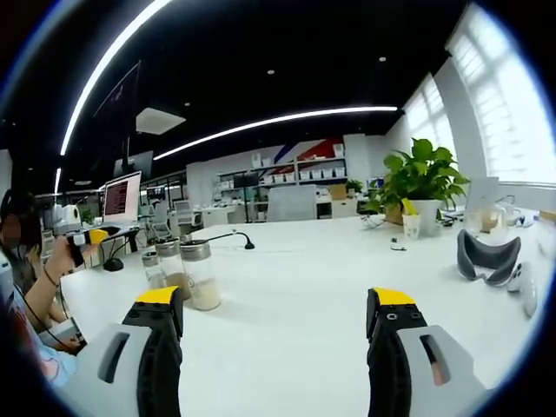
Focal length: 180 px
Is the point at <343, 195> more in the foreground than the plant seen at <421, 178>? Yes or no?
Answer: No.
